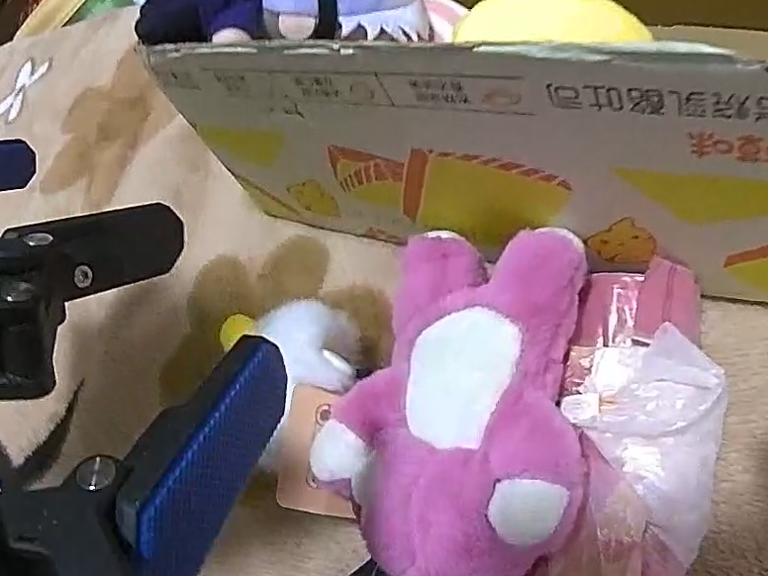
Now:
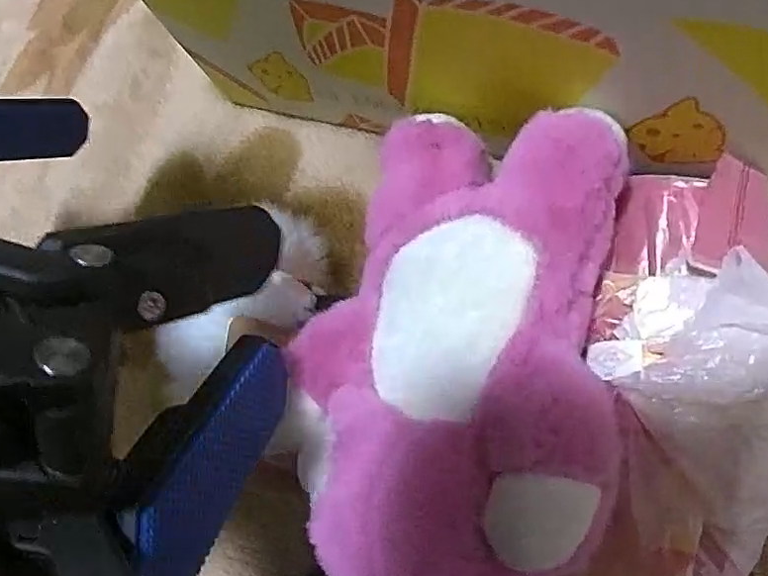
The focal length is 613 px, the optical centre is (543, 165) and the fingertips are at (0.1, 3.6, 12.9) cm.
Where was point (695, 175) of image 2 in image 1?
[636, 272]
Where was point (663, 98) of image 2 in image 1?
[608, 218]
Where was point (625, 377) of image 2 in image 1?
[586, 420]
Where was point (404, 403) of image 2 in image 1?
[430, 437]
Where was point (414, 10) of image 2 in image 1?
[425, 159]
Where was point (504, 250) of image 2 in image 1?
[497, 331]
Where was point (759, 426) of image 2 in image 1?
[687, 451]
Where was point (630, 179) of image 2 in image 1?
[590, 276]
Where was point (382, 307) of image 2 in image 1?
[411, 373]
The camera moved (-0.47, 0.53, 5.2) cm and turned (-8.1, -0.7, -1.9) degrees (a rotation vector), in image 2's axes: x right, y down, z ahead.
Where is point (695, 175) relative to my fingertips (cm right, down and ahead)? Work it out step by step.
Same point in image 1: (636, 272)
Lens distortion: small
Without the rotation = (636, 272) rotated by (8.1, 0.7, 1.9) degrees = (640, 188)
Shift in x = 640 − 695 = -55 px
Pixels from centre = 640 − 543 = 97 px
Depth = (focal length × move right − pixels from centre × move ahead) ÷ shift = (613 × (-0.47) − 97 × 5.2) ÷ (-55) = (-288.11 − 504.4) ÷ (-55) = -792.51 ÷ (-55) = 14.4 cm
Right of the camera = (x − centre x) × depth ÷ focal length = (695 − 543) × 14.4 ÷ 613 = 3.6 cm
Down from the camera = (y − centre y) × depth ÷ focal length = (175 − 165) × 14.4 ÷ 613 = 0.2 cm
Offset = (right, down, depth) − fingertips = (3.6, 0.2, 14.4) − (0.1, 3.6, 12.9) = (3.5, -3.4, 1.5) cm
Between the fingers? no
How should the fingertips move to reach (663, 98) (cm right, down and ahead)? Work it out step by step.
Same point in image 1: (608, 218)
Lens distortion: small
Without the rotation = (608, 218) rotated by (8.1, 0.7, 1.9) degrees = (615, 133)
Shift in x = 615 − 663 = -48 px
Pixels from centre = 615 − 543 = 72 px
Depth = (focal length × move right − pixels from centre × move ahead) ÷ shift = (613 × (-0.47) − 72 × 5.2) ÷ (-48) = (-288.11 − 374.4) ÷ (-48) = -662.51 ÷ (-48) = 13.8 cm
Right of the camera = (x − centre x) × depth ÷ focal length = (663 − 543) × 13.8 ÷ 613 = 2.7 cm
Down from the camera = (y − centre y) × depth ÷ focal length = (98 − 165) × 13.8 ÷ 613 = -1.5 cm
Offset = (right, down, depth) − fingertips = (2.7, -1.5, 13.8) − (0.1, 3.6, 12.9) = (2.6, -5.1, 0.9) cm
Between the fingers? no
